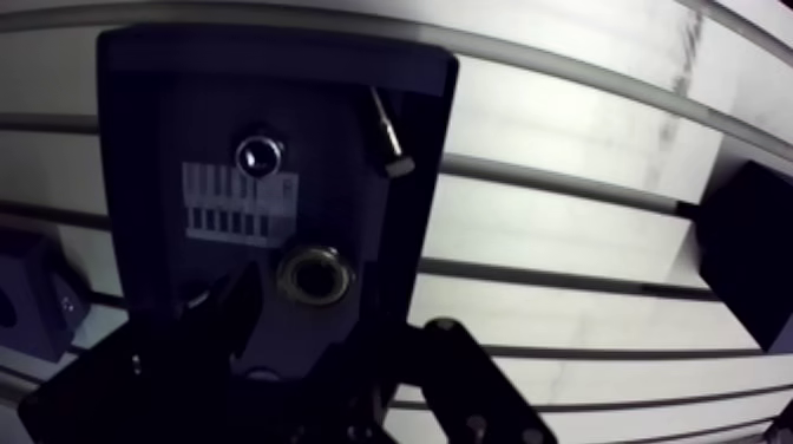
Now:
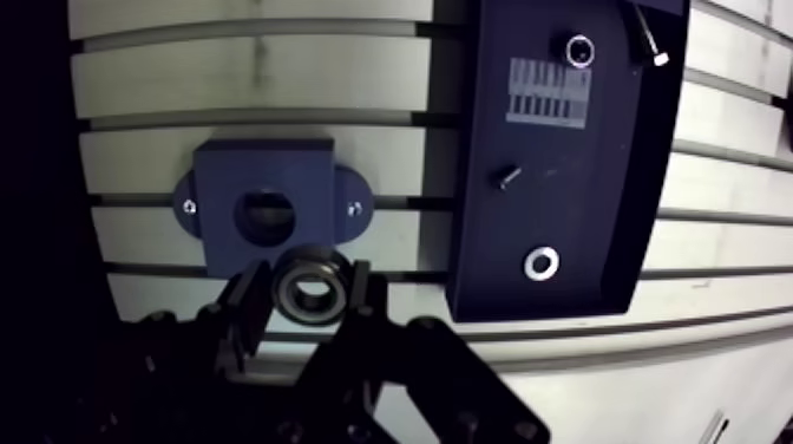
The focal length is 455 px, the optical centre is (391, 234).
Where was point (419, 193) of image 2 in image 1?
[121, 293]
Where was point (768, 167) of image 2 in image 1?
[652, 294]
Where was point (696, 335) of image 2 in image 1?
out of view
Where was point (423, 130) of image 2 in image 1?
[109, 234]
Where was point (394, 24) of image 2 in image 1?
[79, 114]
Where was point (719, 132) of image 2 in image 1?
[556, 254]
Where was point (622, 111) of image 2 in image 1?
[355, 230]
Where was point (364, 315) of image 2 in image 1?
moved
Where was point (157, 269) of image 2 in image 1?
out of view
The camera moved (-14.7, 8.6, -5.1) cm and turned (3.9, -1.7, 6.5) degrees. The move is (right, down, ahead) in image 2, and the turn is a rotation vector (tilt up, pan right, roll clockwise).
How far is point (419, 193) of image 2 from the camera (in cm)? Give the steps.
In image 1: (121, 293)
Lens distortion: too large to triangulate
Depth: about 26.2 cm
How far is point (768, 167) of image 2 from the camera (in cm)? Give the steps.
In image 1: (652, 294)
Lens distortion: too large to triangulate
Depth: about 27.2 cm
